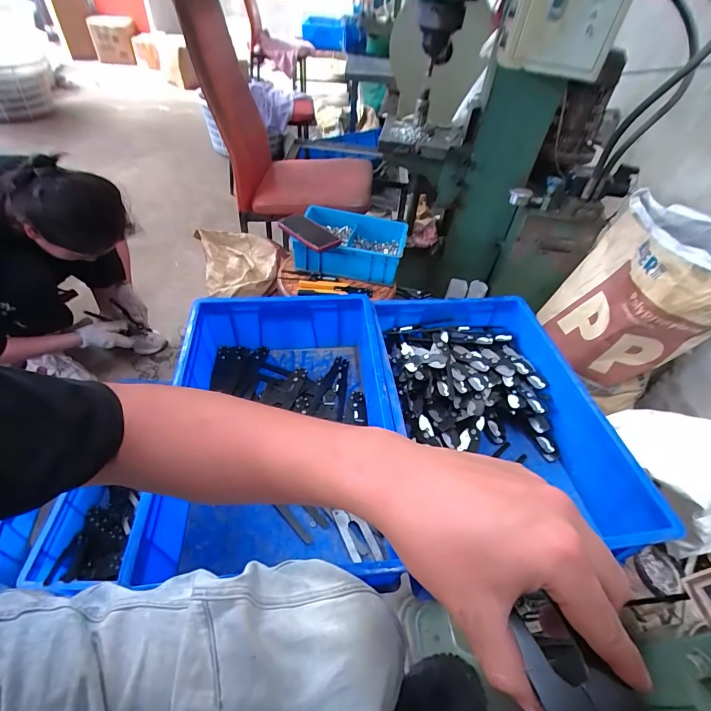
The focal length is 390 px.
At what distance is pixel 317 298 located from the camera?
31.69 inches

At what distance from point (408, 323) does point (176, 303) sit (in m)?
1.175

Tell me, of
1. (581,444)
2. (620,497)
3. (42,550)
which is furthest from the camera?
(42,550)

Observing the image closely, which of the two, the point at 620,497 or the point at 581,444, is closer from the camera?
the point at 620,497

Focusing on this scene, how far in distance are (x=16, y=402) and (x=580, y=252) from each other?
1.323m

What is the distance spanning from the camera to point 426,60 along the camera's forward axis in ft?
3.247

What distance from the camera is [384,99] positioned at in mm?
2391

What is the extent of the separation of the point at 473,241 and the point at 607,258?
38.8 cm

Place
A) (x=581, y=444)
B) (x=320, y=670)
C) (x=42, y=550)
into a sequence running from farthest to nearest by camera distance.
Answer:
(x=42, y=550)
(x=581, y=444)
(x=320, y=670)

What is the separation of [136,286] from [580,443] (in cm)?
166.8

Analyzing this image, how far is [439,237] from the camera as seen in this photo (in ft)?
4.476

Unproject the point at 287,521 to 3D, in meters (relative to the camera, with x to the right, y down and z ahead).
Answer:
(-0.110, 0.270, 0.631)

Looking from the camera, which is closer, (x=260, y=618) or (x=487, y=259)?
(x=260, y=618)

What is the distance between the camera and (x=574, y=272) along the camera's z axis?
3.870ft

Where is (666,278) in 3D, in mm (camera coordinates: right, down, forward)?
(726, -179, 905)

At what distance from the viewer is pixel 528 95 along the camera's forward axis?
88.6 centimetres

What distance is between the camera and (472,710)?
2.091 ft

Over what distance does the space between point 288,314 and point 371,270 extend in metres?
0.279

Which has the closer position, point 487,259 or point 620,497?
point 620,497

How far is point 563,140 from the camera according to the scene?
44.75 inches

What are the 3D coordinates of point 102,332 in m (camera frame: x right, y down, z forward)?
(-0.788, -0.071, 1.210)

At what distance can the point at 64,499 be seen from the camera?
0.912 metres

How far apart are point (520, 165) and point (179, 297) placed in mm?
1359
